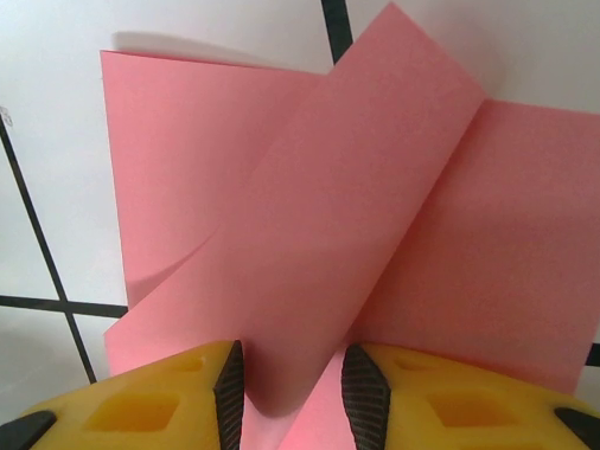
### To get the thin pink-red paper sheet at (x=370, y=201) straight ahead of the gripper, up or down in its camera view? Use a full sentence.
To line up on the thin pink-red paper sheet at (x=370, y=201), the camera view shows the gripper should go up.

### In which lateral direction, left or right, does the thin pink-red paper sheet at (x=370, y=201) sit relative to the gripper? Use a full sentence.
In the photo, the thin pink-red paper sheet at (x=370, y=201) is found to the right of the gripper.

